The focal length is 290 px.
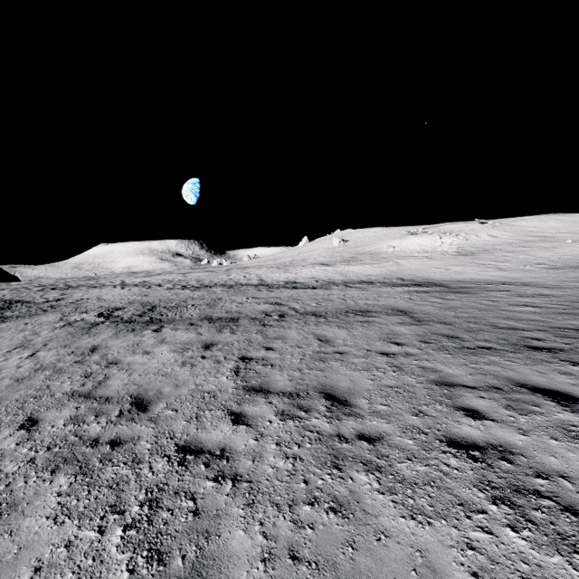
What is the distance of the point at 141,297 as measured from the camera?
26.5 metres

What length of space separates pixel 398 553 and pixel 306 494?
1135 millimetres

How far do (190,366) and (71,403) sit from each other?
272 cm

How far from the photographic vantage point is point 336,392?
242 inches

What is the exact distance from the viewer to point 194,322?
14133 mm

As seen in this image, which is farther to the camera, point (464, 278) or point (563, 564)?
point (464, 278)

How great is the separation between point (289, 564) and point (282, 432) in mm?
2094

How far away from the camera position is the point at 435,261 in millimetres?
37625

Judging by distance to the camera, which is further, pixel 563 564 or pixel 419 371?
pixel 419 371

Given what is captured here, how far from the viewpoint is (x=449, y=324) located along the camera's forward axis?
36.5 feet

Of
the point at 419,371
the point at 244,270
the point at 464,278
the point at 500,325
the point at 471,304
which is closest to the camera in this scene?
the point at 419,371

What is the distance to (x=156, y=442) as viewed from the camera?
15.6ft

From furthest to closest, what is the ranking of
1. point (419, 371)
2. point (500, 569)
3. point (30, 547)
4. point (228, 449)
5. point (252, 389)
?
point (419, 371) → point (252, 389) → point (228, 449) → point (30, 547) → point (500, 569)

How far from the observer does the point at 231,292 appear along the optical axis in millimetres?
26062

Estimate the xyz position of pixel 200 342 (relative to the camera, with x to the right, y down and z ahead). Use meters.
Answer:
(-3.26, 1.94, 10.60)

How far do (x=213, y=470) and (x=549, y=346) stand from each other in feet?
30.7

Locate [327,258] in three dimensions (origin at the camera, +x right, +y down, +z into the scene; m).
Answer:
(7.28, -5.91, 54.84)

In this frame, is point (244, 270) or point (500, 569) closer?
point (500, 569)

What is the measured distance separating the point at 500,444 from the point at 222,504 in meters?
3.97

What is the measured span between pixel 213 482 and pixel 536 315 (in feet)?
44.8

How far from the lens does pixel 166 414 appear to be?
5625mm

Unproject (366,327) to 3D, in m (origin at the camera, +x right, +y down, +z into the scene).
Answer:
(3.05, 1.48, 11.43)

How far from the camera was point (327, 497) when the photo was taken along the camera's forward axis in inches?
137
